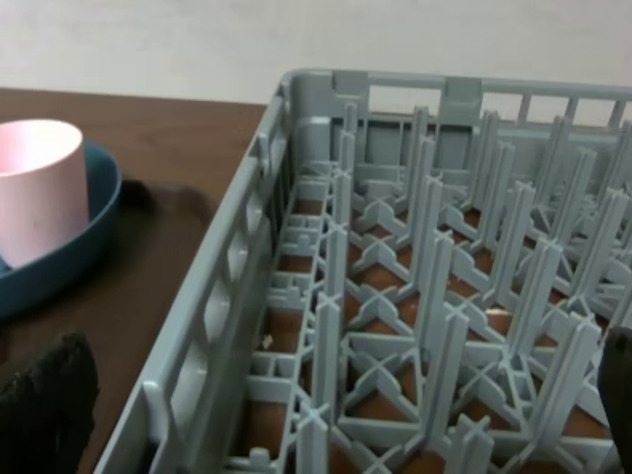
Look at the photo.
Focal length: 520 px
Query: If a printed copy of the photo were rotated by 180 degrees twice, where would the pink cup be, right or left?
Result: Left.
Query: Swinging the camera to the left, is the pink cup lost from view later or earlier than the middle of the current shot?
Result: Later.
